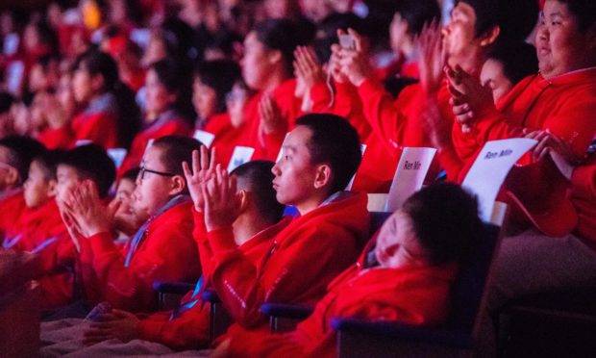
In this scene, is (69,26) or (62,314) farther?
(69,26)

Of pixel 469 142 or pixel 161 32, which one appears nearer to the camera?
pixel 469 142

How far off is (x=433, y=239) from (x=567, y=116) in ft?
3.97

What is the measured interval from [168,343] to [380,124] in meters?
1.66

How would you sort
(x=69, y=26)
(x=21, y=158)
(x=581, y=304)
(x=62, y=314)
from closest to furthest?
(x=581, y=304)
(x=62, y=314)
(x=21, y=158)
(x=69, y=26)

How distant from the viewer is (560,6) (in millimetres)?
5793

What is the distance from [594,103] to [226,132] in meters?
4.12

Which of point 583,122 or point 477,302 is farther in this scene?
point 583,122

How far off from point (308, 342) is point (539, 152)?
1.01 metres

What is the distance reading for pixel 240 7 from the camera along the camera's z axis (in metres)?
13.5

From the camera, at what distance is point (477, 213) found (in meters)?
4.51

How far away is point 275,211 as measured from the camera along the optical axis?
597 centimetres

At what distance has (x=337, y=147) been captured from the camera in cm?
552

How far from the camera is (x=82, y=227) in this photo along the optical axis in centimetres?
636

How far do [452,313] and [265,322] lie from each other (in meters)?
0.76

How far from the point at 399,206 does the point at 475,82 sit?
1.53ft

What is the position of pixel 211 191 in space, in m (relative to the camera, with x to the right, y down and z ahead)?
(-0.26, 0.04, 5.16)

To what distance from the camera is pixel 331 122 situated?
5581 millimetres

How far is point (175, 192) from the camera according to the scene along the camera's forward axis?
667cm

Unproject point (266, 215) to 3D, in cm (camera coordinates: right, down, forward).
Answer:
(-11, 12, 592)

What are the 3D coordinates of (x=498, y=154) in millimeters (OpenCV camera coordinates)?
(551, -67, 4759)

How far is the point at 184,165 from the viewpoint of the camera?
5.49m

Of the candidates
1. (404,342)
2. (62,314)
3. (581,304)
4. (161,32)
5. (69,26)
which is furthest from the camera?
(69,26)
